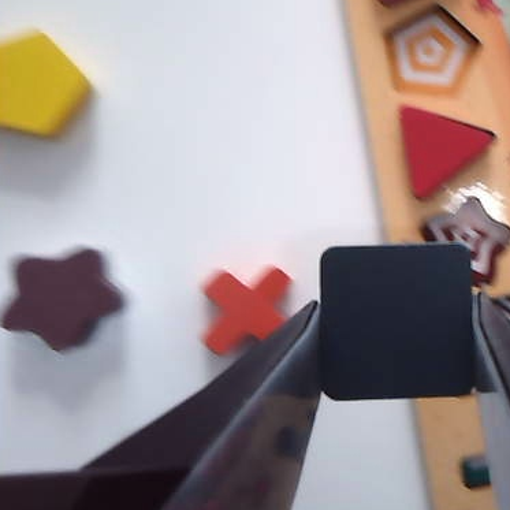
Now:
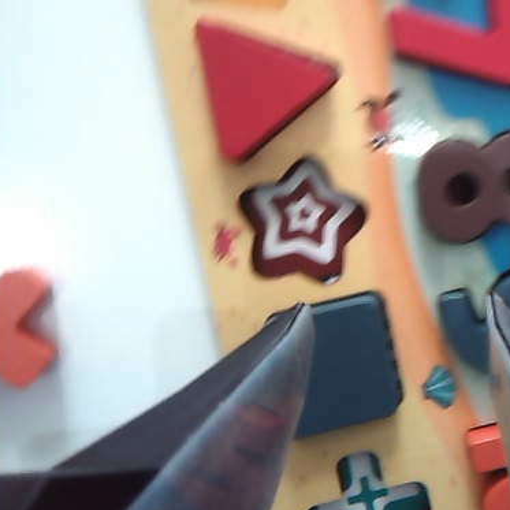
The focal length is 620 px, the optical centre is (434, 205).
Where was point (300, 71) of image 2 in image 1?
[466, 138]
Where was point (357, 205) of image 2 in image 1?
[506, 230]
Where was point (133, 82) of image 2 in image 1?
[355, 147]
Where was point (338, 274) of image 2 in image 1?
[491, 280]
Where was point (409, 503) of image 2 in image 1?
out of view
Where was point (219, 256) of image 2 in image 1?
hidden
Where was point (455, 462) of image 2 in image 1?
out of view
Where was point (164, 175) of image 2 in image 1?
[373, 210]
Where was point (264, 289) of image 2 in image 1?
hidden
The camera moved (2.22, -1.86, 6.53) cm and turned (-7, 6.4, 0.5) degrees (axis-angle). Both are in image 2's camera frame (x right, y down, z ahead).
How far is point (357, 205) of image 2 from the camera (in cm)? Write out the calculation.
In image 1: (506, 230)
Lens distortion: small
Without the rotation = (506, 230) rotated by (7, -6.4, -0.5) degrees = (436, 154)
Disparity in x = 436 − 357 = 79 px
Pixels from centre = 436 − 434 = 2 px
Depth = (focal length × move right − pixels from centre × move ahead) ÷ disparity = (620 × 2.22 − 2 × 6.53) ÷ 79 = (1376.4 − 13.06) ÷ 79 = 1363.34 ÷ 79 = 17.3 cm
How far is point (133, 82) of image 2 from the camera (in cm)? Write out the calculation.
In image 1: (355, 147)
Lens distortion: small
Without the rotation = (355, 147) rotated by (7, -6.4, -0.5) degrees = (280, 68)
Disparity in x = 280 − 133 = 147 px
Pixels from centre = 280 − 434 = -154 px
Depth = (focal length × move right − pixels from centre × move ahead) ÷ disparity = (620 × 2.22 − (-154) × 6.53) ÷ 147 = (1376.4 − (-1005.62)) ÷ 147 = 2382.02 ÷ 147 = 16.2 cm
